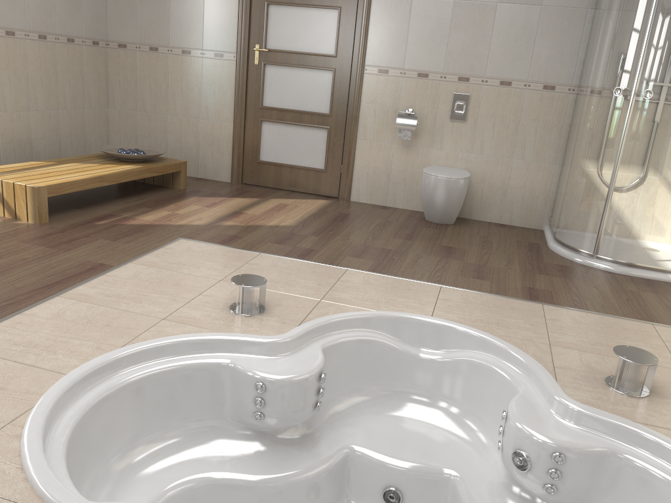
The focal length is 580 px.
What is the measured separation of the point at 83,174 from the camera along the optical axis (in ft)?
12.2

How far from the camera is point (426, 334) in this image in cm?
252

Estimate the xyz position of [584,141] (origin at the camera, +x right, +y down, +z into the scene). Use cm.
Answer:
(156, -69, 365)

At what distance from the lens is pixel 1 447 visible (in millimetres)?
1483

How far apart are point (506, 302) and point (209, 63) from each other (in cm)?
326

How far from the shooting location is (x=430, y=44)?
430cm

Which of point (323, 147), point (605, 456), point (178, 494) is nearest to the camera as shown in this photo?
point (605, 456)

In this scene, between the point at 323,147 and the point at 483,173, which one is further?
the point at 323,147

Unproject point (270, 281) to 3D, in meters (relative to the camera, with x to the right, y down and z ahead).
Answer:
(-0.31, 0.15, 2.80)

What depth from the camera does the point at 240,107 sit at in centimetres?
481

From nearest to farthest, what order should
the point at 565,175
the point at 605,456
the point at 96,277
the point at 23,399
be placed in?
the point at 23,399 < the point at 605,456 < the point at 96,277 < the point at 565,175

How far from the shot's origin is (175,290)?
102 inches

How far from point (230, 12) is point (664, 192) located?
3408 millimetres

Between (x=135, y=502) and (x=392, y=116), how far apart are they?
3401 mm

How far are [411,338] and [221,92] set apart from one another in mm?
3137

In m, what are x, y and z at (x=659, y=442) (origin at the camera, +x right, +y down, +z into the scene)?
(0.99, 0.58, 1.77)

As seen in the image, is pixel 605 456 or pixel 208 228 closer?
pixel 605 456

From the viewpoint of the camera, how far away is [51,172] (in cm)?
368

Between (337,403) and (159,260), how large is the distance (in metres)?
1.19

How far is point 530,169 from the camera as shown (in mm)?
4339

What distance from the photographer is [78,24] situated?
4637 mm

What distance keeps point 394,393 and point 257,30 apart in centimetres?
330

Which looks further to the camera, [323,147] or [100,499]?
[323,147]
